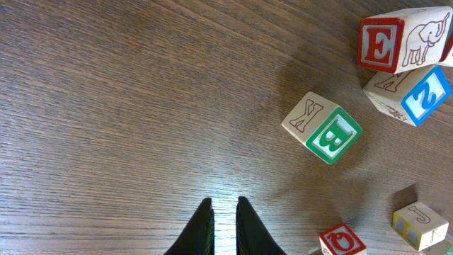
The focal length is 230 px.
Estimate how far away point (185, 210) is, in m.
0.171
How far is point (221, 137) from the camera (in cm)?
15.3
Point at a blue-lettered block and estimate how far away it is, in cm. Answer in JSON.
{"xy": [406, 94], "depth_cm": 13.7}
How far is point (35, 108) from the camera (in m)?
0.118
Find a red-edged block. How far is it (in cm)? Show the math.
Location: (340, 241)
Edge pixels: (319, 239), (359, 239)
Size in the image = 359 - 319 = 40 px
Physical size ≈ 3.6 cm
Depth = focal length * physical size / size in the image = 230 * 3.6 / 40 = 20.7 cm
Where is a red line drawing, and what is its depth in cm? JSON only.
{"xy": [425, 35], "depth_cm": 12.2}
